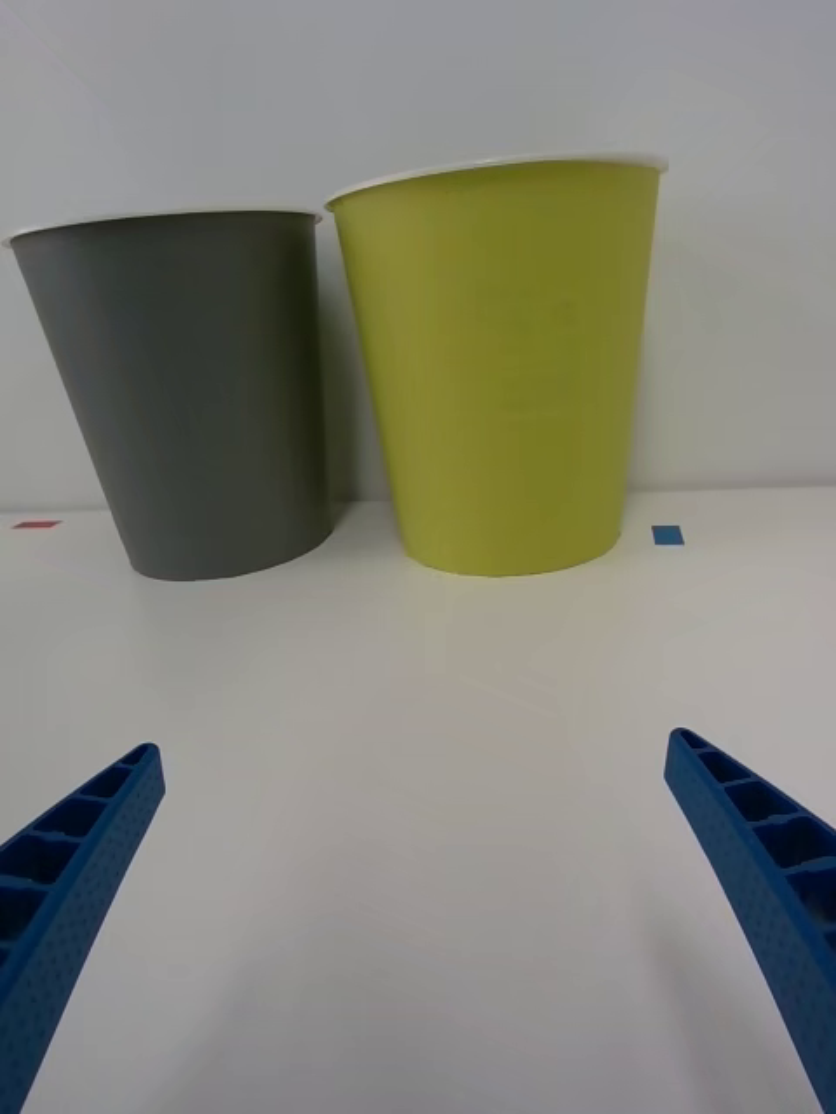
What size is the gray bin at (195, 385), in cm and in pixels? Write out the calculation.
Real size: about 23.2 cm
Edges: (162, 214), (179, 579)
Size in pixels = sqrt((179 - 162)^2 + (579 - 214)^2) = 365 px
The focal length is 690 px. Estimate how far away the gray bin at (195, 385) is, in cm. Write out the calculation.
Depth = focal length * real size / size in pixels = 690 * 23.2 / 365 = 43.9 cm
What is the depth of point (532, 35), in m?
0.452
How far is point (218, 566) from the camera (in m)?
0.476
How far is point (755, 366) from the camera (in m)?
0.521
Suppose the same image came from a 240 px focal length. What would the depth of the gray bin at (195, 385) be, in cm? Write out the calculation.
Depth = focal length * real size / size in pixels = 240 * 23.2 / 365 = 15.3 cm
